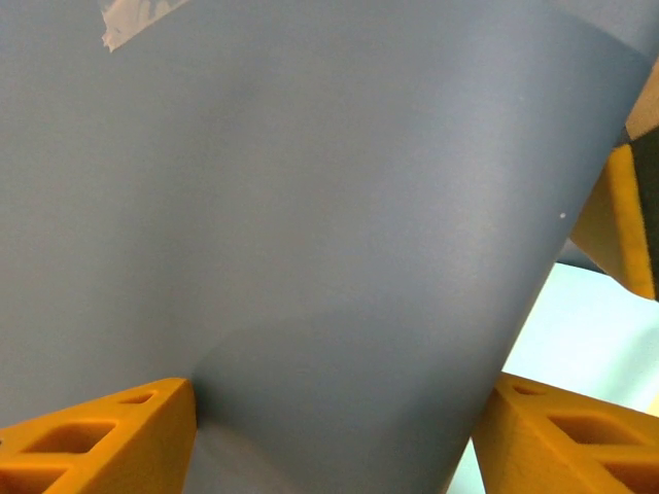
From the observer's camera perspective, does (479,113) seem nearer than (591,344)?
Yes

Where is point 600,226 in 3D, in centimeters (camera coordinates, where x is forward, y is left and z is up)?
(9.6, -6.7, 0.4)

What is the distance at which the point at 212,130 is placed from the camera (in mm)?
91

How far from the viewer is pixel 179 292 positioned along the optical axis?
0.10 m

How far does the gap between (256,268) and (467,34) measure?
0.06 meters

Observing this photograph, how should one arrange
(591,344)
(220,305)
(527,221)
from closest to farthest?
1. (527,221)
2. (220,305)
3. (591,344)

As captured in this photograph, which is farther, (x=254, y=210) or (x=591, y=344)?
(x=591, y=344)

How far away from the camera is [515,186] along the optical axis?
69mm

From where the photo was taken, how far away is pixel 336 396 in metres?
0.08

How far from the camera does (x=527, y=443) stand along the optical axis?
6.7 centimetres

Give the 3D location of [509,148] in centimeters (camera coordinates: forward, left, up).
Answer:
(6.9, -3.2, 1.7)

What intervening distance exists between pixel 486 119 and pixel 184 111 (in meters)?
0.07

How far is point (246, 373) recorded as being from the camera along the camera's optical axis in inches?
3.58

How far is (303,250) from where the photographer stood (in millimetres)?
84

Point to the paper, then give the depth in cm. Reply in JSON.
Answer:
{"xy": [309, 206], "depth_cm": 8.4}

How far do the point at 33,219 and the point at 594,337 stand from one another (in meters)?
0.19

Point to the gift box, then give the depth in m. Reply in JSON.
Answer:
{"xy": [620, 221], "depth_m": 0.089}

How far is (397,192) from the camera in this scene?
0.08 m

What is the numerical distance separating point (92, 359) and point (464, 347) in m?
0.10
